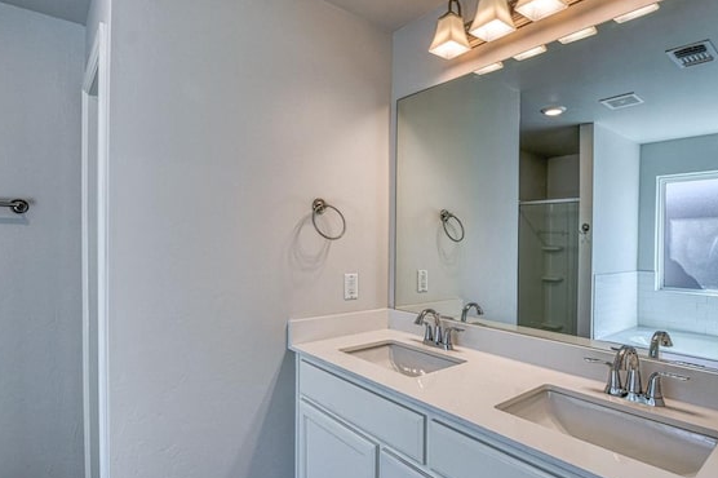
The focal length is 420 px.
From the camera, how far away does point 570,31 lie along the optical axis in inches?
56.6

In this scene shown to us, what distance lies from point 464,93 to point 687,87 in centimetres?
87

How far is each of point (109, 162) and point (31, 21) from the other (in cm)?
122

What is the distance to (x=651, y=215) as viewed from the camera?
1284 mm

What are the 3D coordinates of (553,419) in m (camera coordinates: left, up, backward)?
(-0.59, -0.54, -1.25)

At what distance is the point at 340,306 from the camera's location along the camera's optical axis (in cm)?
197

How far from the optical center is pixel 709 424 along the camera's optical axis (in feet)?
3.33

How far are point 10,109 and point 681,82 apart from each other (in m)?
2.69

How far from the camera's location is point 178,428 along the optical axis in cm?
154

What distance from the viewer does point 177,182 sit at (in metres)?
1.54

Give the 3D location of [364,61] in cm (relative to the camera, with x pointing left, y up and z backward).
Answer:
(-3, 87, -205)

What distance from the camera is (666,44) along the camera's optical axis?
1232mm

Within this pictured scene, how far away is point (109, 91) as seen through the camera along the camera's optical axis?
4.68 ft

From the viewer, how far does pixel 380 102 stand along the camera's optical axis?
211 centimetres

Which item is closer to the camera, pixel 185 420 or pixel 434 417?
pixel 434 417

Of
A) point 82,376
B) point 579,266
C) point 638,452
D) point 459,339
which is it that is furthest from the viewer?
point 82,376

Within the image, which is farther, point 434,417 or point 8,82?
point 8,82

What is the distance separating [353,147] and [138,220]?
973mm

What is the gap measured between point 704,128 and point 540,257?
0.64 m

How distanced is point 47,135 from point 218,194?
1.13 meters

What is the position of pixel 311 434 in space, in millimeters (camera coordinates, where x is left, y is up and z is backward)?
(180, -757, -1652)

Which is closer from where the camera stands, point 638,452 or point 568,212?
point 638,452

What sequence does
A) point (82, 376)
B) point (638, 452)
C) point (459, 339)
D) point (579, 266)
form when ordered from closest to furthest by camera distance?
point (638, 452), point (579, 266), point (459, 339), point (82, 376)
